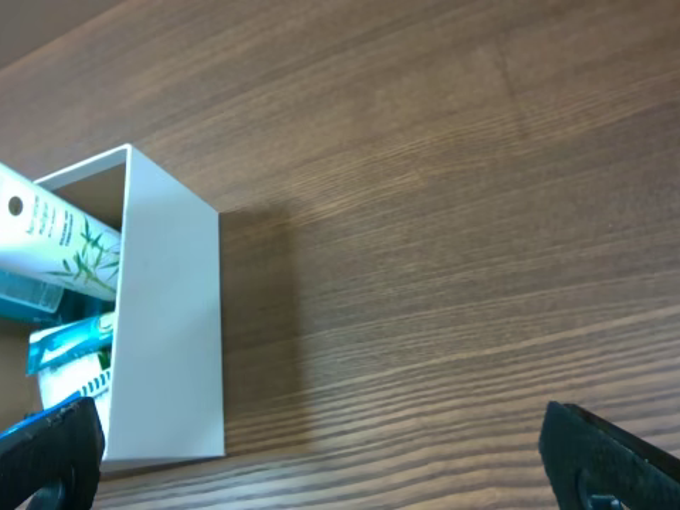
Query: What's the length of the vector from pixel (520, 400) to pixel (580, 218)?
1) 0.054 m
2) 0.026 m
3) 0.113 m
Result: 3
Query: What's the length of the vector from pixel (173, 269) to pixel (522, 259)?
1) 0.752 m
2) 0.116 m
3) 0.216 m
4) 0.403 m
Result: 3
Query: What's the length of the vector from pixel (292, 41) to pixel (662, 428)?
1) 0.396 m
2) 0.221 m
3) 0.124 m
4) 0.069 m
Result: 1
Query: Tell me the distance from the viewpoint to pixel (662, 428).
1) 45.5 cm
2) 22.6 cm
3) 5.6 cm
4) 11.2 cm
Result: 2
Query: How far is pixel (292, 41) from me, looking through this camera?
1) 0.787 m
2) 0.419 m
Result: 2
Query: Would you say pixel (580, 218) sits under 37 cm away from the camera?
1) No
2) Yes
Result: 2
